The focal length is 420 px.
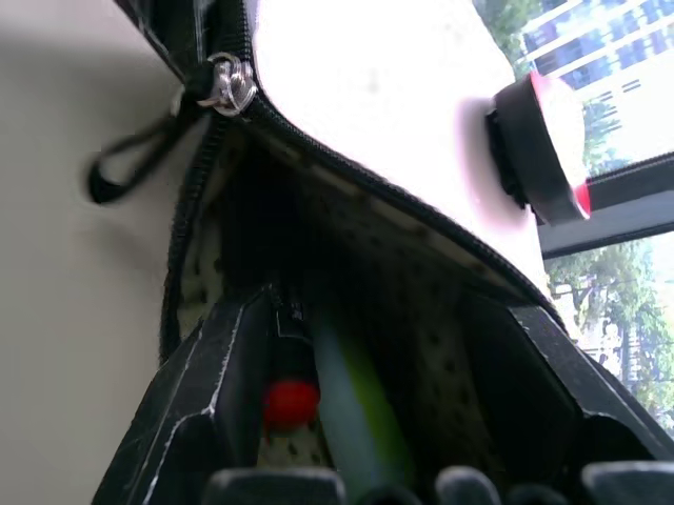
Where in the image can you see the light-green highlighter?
(352, 421)

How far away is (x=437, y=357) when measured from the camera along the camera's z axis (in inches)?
4.18

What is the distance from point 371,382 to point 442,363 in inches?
1.34

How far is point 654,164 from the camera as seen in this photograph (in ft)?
2.59

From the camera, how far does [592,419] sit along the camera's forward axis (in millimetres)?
58

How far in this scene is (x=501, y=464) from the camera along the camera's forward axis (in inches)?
3.17

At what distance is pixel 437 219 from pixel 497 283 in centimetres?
1.8

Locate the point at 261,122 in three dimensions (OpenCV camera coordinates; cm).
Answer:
(-1.4, -2.6, 8.4)

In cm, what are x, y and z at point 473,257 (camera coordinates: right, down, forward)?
(2.9, 0.1, 8.4)

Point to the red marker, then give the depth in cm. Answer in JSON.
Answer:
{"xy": [291, 401], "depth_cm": 9.8}

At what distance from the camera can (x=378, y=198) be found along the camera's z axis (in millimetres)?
86

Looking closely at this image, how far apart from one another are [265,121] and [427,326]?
0.06 metres

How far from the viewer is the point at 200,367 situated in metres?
0.06

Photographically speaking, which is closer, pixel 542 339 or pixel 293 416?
pixel 542 339

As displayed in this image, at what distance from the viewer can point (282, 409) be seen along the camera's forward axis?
9.8cm

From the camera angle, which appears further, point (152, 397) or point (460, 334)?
point (460, 334)

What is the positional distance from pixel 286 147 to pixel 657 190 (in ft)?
3.42

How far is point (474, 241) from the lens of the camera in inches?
3.32

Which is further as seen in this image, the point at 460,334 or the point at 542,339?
the point at 460,334
